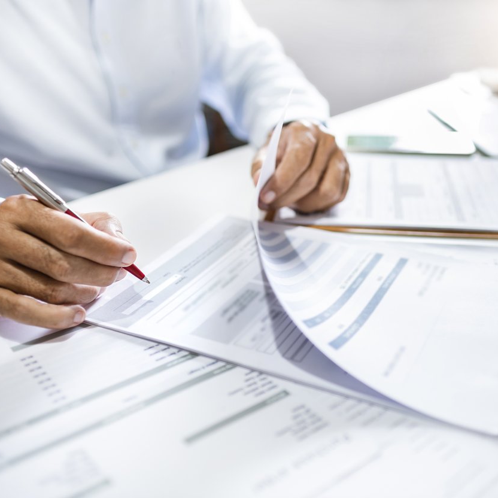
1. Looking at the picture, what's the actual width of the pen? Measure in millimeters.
9 millimeters
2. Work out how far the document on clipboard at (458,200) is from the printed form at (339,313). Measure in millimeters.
218 millimeters
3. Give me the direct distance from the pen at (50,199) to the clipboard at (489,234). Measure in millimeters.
323 millimeters
